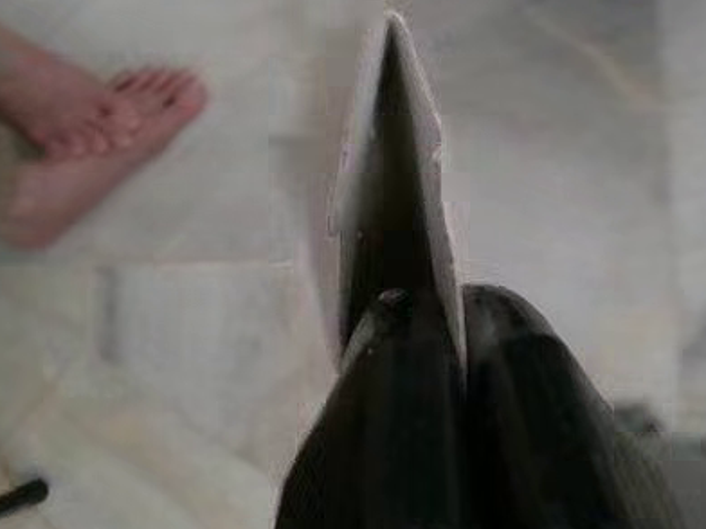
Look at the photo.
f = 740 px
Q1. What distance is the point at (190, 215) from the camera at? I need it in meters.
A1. 0.735

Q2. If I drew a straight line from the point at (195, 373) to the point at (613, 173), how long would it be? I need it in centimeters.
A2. 43.7

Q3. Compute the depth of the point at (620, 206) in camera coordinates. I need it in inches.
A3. 25.4

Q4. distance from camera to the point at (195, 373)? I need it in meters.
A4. 0.724

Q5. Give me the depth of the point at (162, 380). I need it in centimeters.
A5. 73.4

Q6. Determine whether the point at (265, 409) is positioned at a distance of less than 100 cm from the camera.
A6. yes

